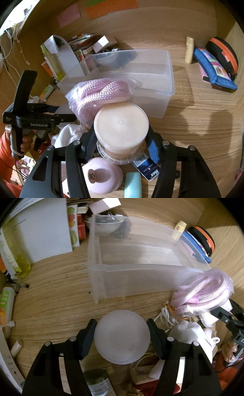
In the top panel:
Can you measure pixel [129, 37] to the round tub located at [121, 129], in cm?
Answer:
approximately 35.6 centimeters
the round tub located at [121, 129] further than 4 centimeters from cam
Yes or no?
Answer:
yes
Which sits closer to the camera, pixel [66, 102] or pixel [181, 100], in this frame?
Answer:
pixel [181, 100]
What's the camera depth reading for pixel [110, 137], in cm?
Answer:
approximately 7.6 centimeters
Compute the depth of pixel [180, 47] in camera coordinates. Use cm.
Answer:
approximately 26.3 centimeters
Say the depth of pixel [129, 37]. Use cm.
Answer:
approximately 30.5 centimeters
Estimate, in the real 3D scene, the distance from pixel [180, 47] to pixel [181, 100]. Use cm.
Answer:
approximately 24.1 centimeters
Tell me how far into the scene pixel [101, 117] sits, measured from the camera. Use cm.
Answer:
approximately 8.9 centimeters
